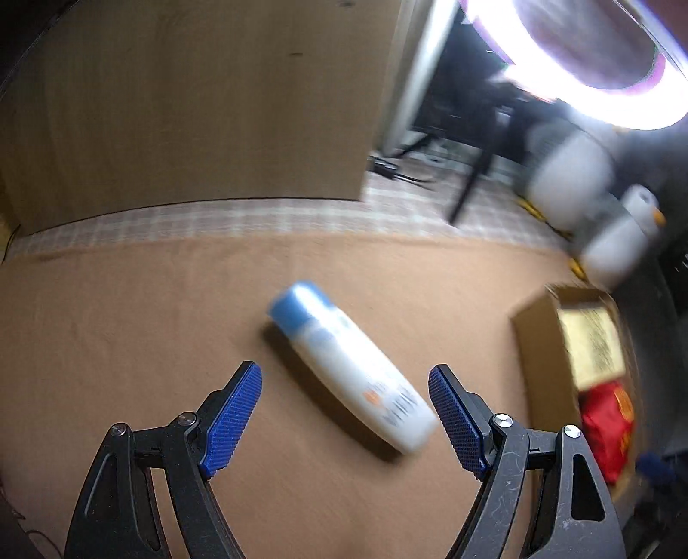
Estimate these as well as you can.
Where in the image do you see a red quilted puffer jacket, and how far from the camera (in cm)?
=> no red quilted puffer jacket in this image
